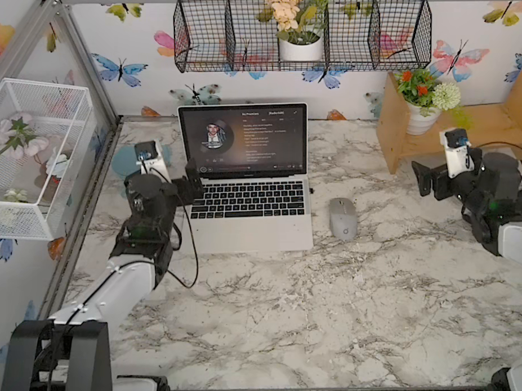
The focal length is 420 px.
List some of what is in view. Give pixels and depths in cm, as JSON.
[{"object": "green artificial plant with flowers", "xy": [418, 88], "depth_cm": 97.4}, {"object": "pink artificial flower with stem", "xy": [16, 134], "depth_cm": 72.9}, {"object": "white pot with beige flowers", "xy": [299, 33], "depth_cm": 90.7}, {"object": "white ribbed flower pot", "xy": [418, 121], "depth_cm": 105.0}]
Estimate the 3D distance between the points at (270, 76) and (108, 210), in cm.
53.7
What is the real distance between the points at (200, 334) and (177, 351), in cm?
5.2
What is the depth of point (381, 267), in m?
0.95
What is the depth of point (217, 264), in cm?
95.5
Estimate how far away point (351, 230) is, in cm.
98.2
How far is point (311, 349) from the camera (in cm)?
83.6
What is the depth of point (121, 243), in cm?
68.3
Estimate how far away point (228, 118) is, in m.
1.00
